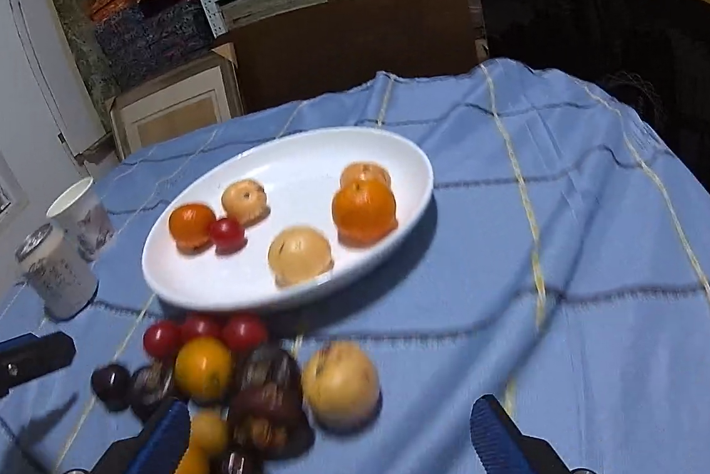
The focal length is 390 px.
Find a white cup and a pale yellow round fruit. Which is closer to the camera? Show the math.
White cup: at (80, 214), depth ≈ 37.0 cm
Pale yellow round fruit: at (341, 387), depth ≈ 17.5 cm
Depths: 17.5 < 37.0
Closer to the camera: pale yellow round fruit
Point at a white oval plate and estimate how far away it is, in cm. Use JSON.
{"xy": [299, 169], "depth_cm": 38.9}
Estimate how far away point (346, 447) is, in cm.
18.6
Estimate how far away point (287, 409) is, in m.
0.18
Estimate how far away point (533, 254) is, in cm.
21.8
